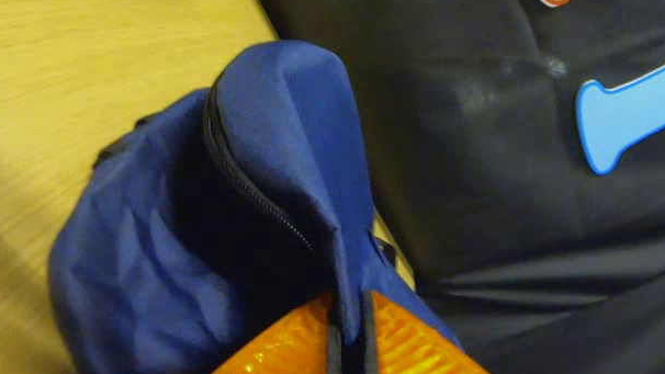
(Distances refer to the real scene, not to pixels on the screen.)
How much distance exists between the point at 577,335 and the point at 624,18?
74.0 cm

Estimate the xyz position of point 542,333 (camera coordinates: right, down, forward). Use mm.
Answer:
(473, 412, 649)

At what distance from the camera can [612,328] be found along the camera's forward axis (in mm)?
550

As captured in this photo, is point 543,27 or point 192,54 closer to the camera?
point 192,54

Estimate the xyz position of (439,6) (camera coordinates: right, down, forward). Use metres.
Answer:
(0.133, -0.257, 0.373)

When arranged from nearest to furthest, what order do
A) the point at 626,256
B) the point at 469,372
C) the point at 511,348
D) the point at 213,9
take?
the point at 469,372 → the point at 213,9 → the point at 626,256 → the point at 511,348

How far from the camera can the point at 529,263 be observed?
1.857 ft

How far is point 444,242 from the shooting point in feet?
1.896

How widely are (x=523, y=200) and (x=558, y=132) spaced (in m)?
0.135

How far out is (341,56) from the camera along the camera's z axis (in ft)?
1.472

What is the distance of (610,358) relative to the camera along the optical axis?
1.684ft

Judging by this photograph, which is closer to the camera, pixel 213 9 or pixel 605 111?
pixel 213 9

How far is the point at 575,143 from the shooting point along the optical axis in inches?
16.70

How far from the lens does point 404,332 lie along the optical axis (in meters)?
0.109

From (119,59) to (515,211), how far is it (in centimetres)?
55.7

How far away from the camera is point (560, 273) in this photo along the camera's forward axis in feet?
1.857

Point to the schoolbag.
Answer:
(172, 267)

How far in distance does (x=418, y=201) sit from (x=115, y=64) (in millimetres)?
473
